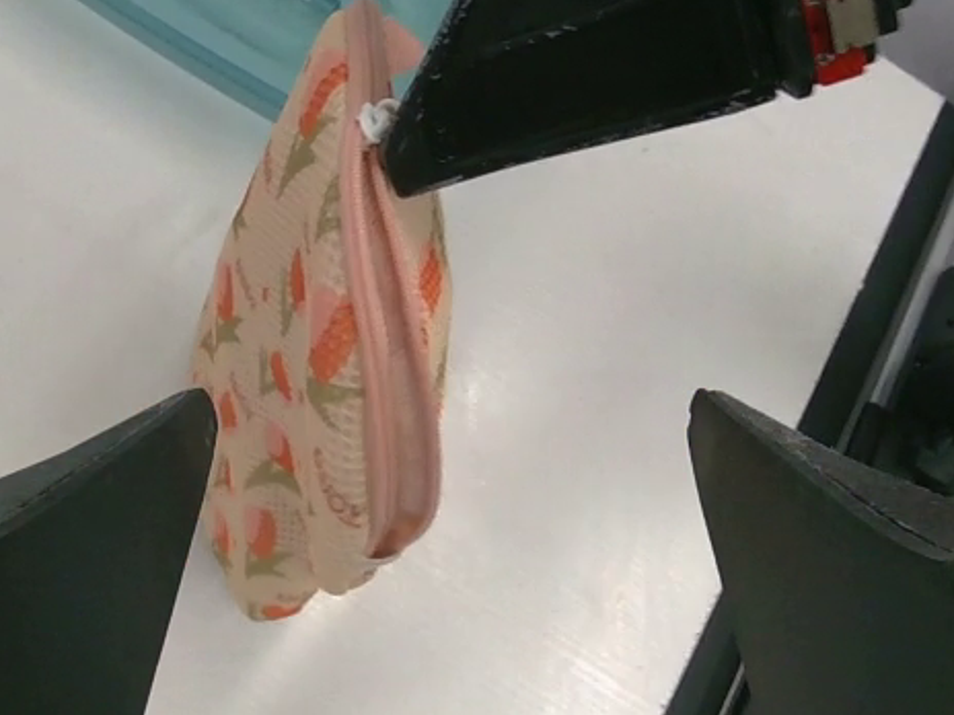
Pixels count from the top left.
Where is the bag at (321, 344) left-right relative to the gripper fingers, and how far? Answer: 0.030 metres to the left
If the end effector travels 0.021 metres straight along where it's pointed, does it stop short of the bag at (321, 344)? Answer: yes
